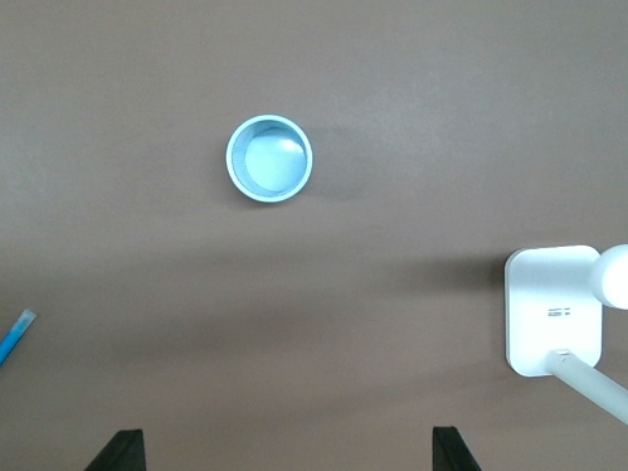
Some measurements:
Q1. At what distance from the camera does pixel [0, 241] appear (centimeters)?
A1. 62.8 centimeters

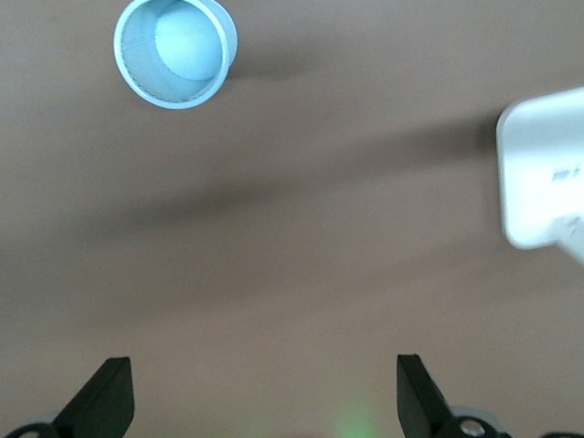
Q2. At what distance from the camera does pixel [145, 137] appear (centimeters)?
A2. 47.4 centimeters

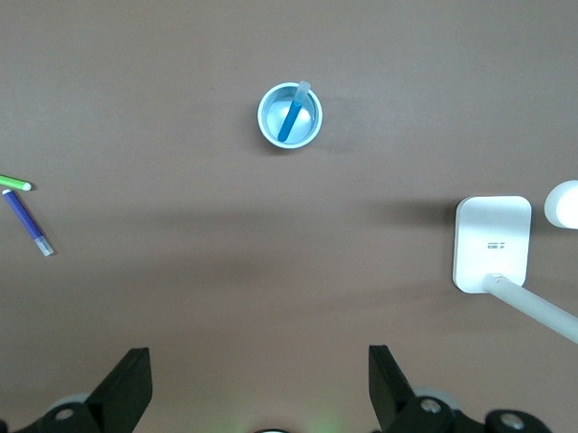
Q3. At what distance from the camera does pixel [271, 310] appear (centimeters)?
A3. 66.9 centimeters

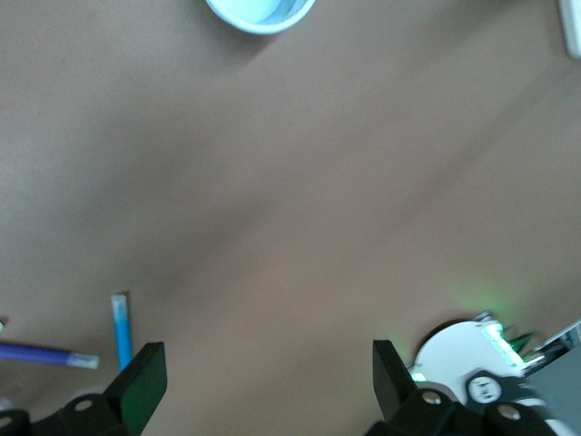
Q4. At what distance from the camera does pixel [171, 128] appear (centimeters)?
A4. 36.2 centimeters

